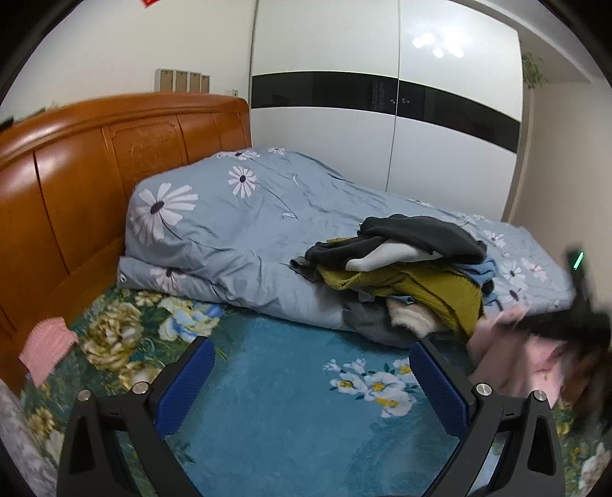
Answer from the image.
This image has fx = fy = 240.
- How far is the light blue daisy duvet @ (230, 229) from me, looking through this camera?
- ~685 mm
- Please compute the straight-line distance between the surface at (113, 260) and the blue floral sheet @ (287, 382).
- ~653 mm
- From the camera's viewpoint, is the surface at (113, 260) closer in than the blue floral sheet @ (287, 382)?
- no
- what depth is the surface at (322, 217) at
- ~971 mm
